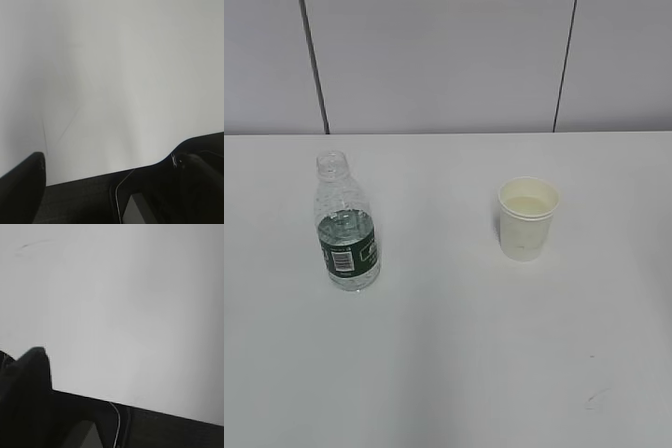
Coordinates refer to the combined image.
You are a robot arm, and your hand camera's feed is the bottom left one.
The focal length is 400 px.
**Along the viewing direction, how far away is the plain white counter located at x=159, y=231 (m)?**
0.357 m, roughly.

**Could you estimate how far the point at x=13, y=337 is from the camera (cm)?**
37.5 cm, roughly.

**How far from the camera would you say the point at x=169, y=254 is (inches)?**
Estimated at 14.0 in.

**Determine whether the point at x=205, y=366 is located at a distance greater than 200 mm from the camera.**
Yes.

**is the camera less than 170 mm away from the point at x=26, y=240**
No.

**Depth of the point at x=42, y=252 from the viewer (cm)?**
Roughly 36.9 cm.

